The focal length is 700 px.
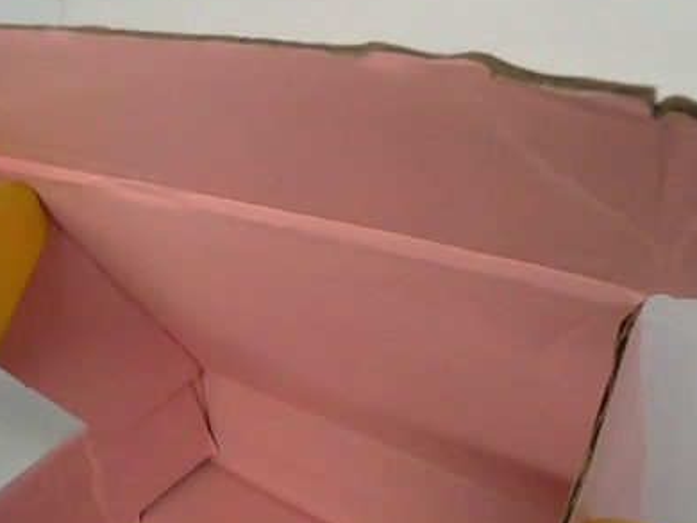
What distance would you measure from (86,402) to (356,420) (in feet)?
0.250

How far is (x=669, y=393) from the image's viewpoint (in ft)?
0.722

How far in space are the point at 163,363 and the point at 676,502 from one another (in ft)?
0.519

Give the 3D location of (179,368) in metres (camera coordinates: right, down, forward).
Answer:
(-0.052, 0.033, 0.216)

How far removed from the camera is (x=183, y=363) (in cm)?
21.6

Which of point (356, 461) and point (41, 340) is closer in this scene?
point (41, 340)

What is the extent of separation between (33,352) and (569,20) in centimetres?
27.9

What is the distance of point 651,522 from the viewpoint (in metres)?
0.199

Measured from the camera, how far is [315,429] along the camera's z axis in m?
0.210

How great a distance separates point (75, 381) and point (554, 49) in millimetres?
254

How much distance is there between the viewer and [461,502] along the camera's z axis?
0.190 meters

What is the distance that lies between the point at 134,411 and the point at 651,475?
0.157 meters

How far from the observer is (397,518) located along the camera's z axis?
0.204 metres

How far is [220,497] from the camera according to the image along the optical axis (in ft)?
0.759

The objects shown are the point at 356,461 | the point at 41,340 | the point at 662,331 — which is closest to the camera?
the point at 41,340

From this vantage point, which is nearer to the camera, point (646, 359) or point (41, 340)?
point (41, 340)

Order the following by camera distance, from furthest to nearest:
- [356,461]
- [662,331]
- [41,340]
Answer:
[662,331] → [356,461] → [41,340]

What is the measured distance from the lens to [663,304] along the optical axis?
0.781 feet

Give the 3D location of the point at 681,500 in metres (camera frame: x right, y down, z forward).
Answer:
(0.098, 0.071, 0.201)

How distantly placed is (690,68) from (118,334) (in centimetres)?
25.6

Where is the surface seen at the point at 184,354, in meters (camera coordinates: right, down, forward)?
(-0.050, 0.029, 0.215)

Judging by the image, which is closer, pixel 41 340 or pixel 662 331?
pixel 41 340

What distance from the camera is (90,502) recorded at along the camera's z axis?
20.5 centimetres
